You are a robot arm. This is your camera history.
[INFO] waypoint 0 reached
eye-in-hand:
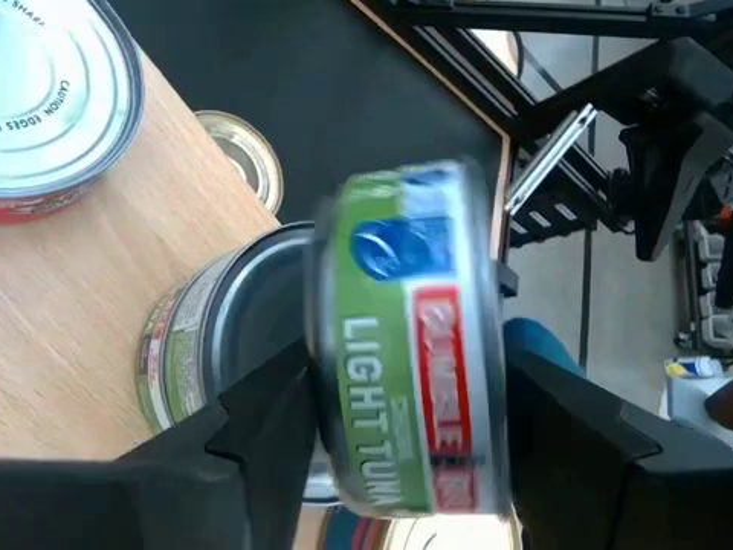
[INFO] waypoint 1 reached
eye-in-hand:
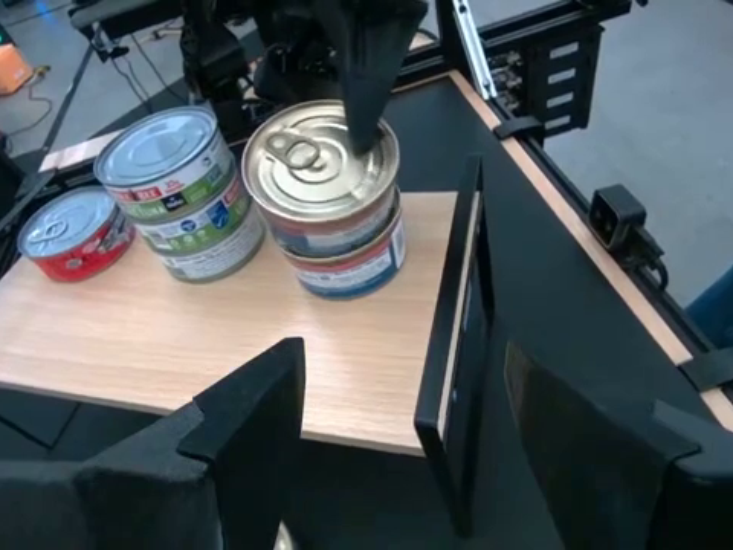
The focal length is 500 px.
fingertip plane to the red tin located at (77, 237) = 0.28 m
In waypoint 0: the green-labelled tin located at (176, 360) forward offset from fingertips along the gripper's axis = 0.03 m
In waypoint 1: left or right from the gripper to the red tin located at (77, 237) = Left
